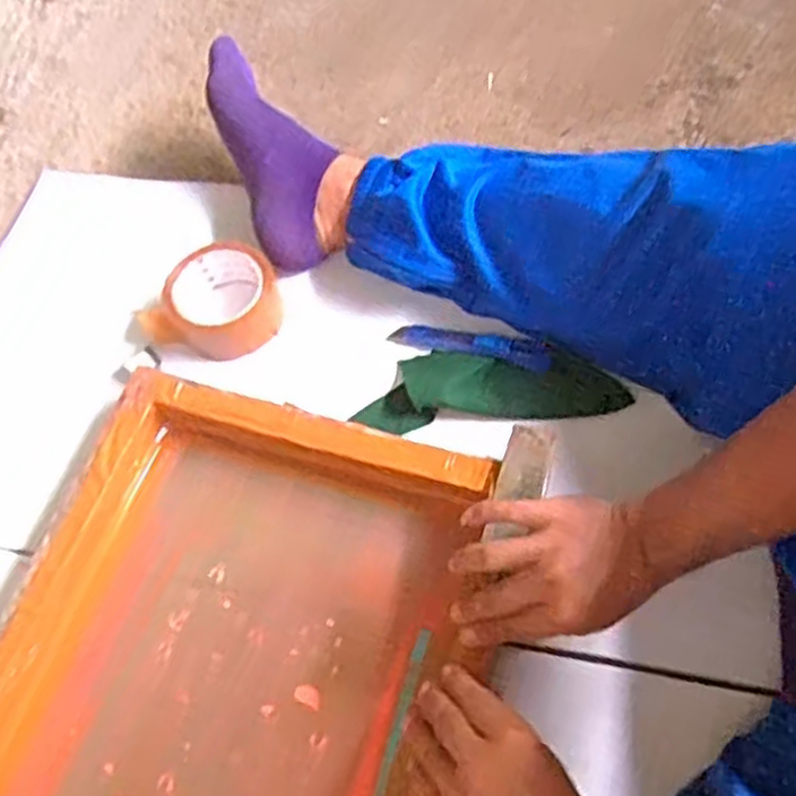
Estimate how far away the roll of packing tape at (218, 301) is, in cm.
73.3
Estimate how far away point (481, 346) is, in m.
0.713
